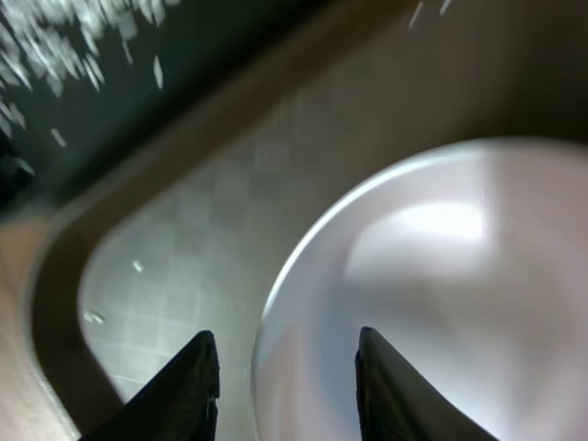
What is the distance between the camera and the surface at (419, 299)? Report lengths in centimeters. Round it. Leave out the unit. 13
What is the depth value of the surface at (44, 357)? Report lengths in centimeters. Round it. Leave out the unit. 14
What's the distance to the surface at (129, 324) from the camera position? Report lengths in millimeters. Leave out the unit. 150
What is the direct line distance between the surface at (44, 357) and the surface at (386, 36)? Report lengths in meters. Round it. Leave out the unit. 0.17
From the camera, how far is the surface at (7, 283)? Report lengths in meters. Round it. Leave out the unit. 0.15
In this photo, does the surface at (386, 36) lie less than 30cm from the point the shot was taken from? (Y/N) Y
